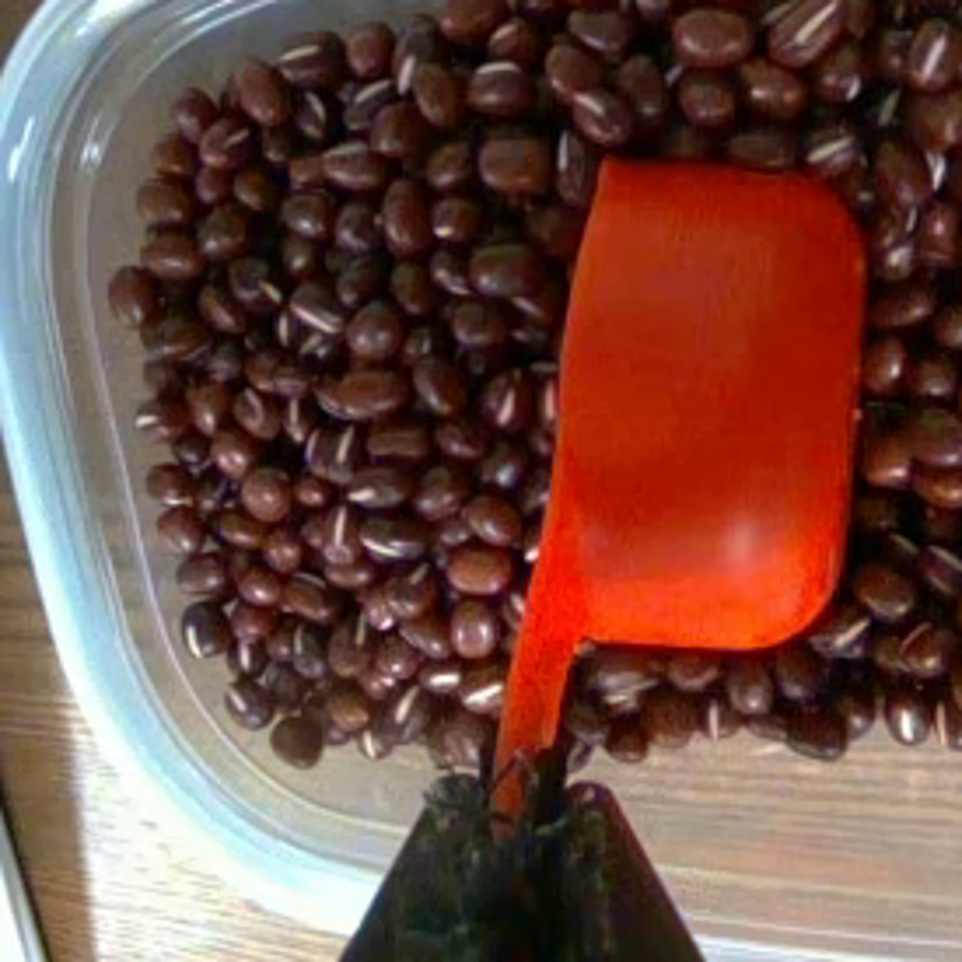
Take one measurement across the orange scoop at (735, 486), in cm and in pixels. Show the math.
Actual span ≈ 2.9 cm
Endpoints: (555, 457), (845, 504)
Span in pixels = √((845 - 555)² + (504 - 457)²) = 294 px
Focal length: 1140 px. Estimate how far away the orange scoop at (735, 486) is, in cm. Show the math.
Distance = focal length · actual span / span in pixels = 1140 · 2.9 / 294 = 11.2 cm
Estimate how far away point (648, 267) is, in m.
0.11
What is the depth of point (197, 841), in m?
0.14
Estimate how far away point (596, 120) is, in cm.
12.3
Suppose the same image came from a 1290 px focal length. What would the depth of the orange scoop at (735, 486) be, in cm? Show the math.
Distance = focal length · actual span / span in pixels = 1290 · 2.9 / 294 = 12.7 cm
